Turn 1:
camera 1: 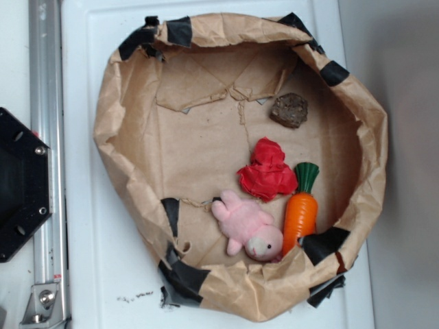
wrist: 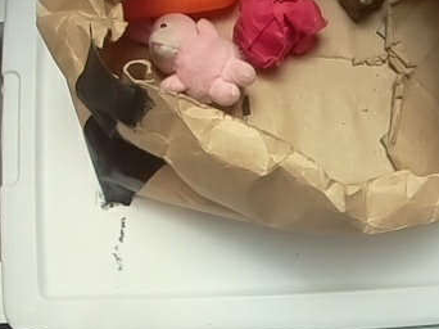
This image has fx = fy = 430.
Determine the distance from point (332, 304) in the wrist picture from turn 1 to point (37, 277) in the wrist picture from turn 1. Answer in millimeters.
198 millimeters.
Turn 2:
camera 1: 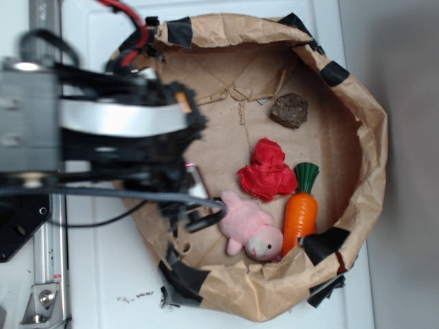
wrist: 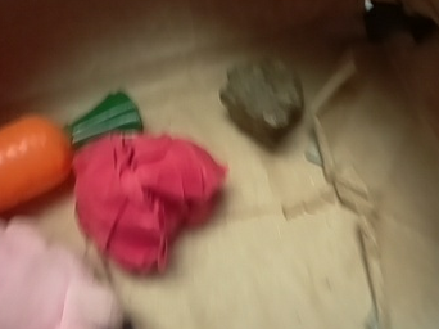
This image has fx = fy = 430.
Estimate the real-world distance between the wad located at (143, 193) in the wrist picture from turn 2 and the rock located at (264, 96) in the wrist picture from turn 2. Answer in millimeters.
68 millimeters.
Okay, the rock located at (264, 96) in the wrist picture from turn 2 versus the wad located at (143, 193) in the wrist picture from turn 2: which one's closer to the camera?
The wad.
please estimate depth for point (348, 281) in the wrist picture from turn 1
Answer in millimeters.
262 millimeters.
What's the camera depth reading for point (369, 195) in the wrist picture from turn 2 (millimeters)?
188 millimeters.
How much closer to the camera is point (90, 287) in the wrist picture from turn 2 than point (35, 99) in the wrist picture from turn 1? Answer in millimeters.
168 millimeters.
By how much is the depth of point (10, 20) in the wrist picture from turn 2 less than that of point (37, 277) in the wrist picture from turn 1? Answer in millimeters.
111 millimeters.
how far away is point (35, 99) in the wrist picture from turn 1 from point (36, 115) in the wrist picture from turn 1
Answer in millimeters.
11 millimeters.
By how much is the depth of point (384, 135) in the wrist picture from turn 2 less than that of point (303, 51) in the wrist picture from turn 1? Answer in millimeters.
110 millimeters.
